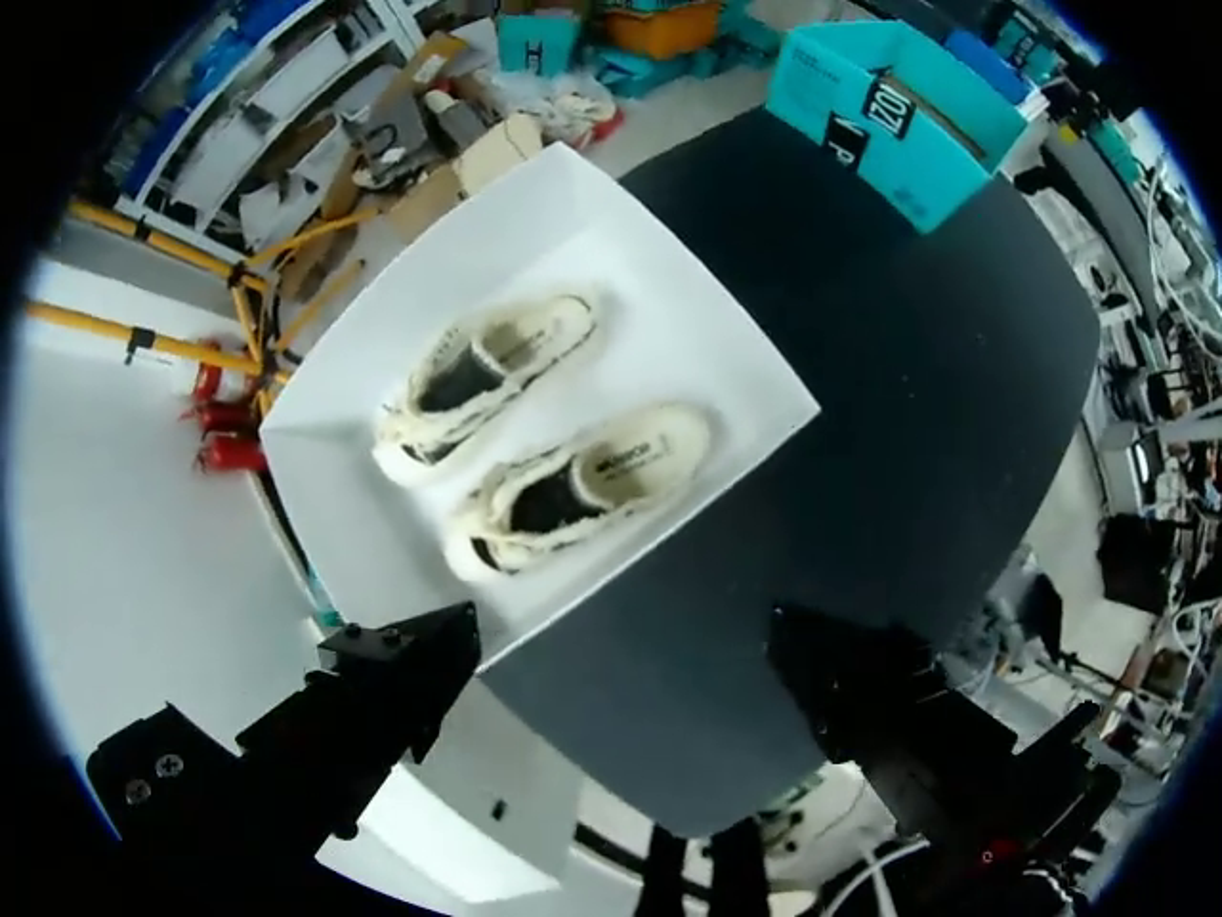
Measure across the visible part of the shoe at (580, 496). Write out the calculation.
Actual span ≈ 7.2 cm
Edge pixels: (556, 447), (598, 533)
Span in the image = sqrt((598 - 556)^2 + (533 - 447)^2) = 96 px
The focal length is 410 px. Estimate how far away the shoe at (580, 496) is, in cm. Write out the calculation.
Distance = focal length * actual span / span in the image = 410 * 7.2 / 96 = 30.8 cm
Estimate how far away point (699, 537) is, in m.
0.374
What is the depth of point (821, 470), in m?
0.365
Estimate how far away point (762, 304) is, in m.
0.370
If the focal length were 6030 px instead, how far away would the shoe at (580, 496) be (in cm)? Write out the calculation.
Distance = focal length * actual span / span in the image = 6030 * 7.2 / 96 = 452.2 cm
